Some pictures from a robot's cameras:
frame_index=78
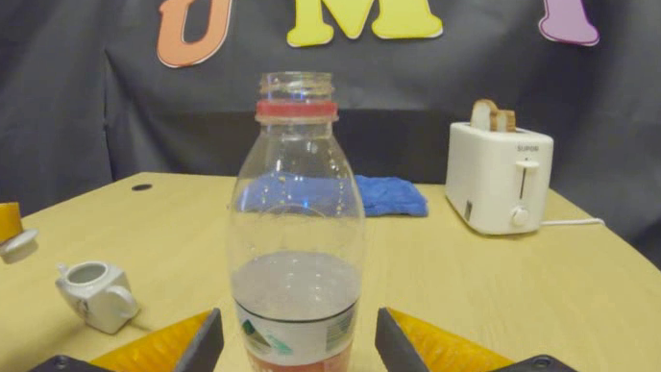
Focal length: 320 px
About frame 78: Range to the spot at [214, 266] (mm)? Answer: 336 millimeters
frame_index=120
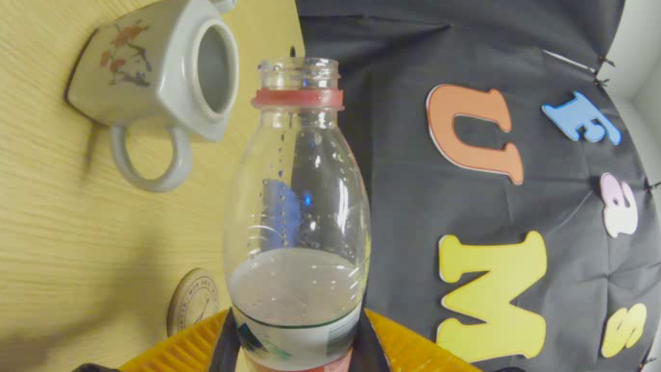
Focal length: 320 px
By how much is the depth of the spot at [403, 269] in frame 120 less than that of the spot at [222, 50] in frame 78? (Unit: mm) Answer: 139 millimeters
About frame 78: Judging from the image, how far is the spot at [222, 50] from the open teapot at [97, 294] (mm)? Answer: 781 millimeters
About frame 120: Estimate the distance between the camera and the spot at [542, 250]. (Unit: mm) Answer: 644 millimeters
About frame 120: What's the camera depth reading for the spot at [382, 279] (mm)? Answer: 605 millimeters
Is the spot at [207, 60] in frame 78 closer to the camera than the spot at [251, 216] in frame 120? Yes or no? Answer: no
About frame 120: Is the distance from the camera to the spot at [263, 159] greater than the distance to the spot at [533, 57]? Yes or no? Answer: no
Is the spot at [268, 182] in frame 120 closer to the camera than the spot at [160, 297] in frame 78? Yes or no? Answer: yes
